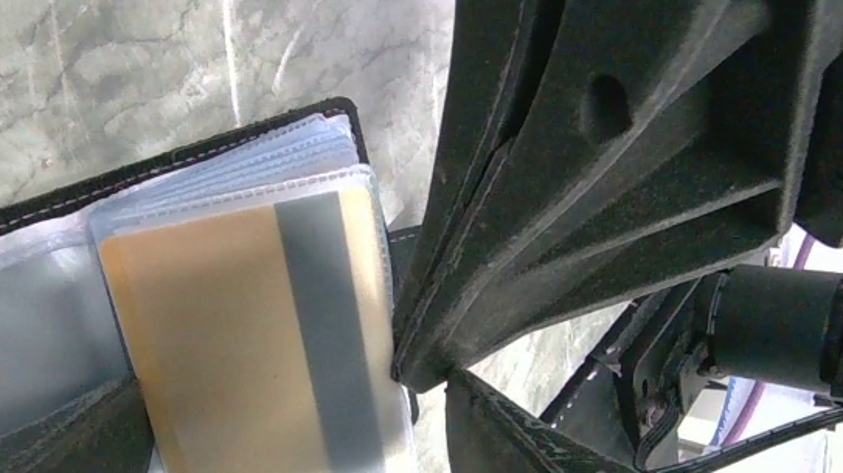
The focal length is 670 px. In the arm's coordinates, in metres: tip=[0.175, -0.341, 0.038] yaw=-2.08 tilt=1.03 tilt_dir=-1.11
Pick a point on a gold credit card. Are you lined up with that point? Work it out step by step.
Gold credit card: at (249, 289)
Spot straight below the gripper: (295, 378)
Offset right in the picture ≈ -0.015 m
Offset up in the picture ≈ 0.020 m
Picture right, in the arm's axes = (cos(yaw), sin(yaw)) = (cos(-2.08), sin(-2.08)) = (-0.487, -0.873)
Picture up, in the arm's axes = (-sin(yaw), cos(yaw)) = (0.873, -0.487)
Move = offset right × picture right + offset up × picture up = -0.015 × (-0.487, -0.873) + 0.020 × (0.873, -0.487) = (0.025, 0.003) m
New position = tip + move = (0.175, -0.341) + (0.025, 0.003) = (0.200, -0.338) m
Distance to move = √(0.025² + 0.003²) = 0.025 m
Lined up (within 0.02 m)? 0.025 ≥ 0.02, so no
